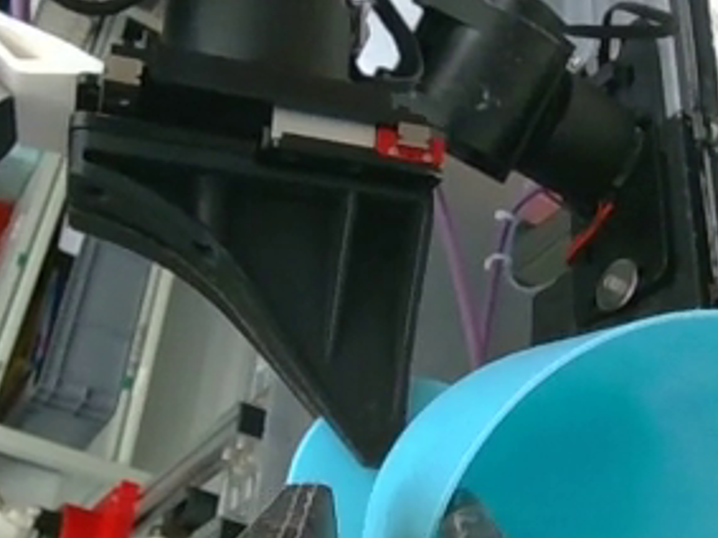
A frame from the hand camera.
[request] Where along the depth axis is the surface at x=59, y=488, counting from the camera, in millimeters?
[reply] 2101
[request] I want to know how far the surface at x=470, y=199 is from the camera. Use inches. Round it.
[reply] 29
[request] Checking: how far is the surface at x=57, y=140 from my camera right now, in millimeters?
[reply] 294
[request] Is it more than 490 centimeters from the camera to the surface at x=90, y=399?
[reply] no
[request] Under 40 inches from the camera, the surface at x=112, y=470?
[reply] no
